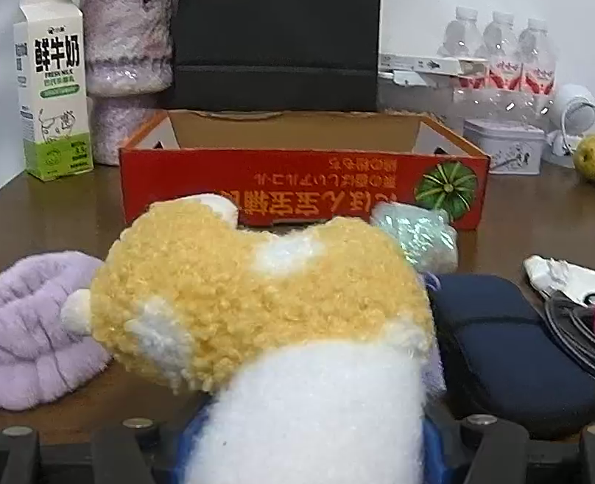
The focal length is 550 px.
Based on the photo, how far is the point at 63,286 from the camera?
0.824 ft

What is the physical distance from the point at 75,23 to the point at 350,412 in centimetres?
62.7

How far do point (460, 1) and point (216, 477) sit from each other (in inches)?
32.12

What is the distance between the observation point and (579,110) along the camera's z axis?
75.5cm

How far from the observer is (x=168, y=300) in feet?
0.438

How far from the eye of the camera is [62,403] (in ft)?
0.824

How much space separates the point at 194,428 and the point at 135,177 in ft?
1.242

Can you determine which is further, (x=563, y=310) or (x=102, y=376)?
(x=563, y=310)

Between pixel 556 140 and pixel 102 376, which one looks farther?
pixel 556 140

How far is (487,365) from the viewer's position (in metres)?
0.248

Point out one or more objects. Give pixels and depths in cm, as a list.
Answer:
- lilac fluffy headband [28,339]: 23.3 cm
- milk carton [54,96]: 59.5 cm
- black paper bag [278,15]: 63.6 cm
- yellow-and-white plush toy [256,309]: 12.8 cm

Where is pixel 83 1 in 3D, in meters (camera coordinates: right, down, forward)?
(-0.266, -0.301, 0.601)

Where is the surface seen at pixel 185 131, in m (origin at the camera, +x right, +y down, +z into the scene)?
(-0.139, -0.137, 0.664)

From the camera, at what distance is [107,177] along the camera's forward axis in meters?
0.633

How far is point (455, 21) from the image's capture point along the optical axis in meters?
0.751

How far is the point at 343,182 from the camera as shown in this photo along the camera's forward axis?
1.531 ft

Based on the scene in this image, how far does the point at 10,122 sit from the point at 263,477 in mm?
818

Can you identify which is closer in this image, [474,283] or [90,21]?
[474,283]
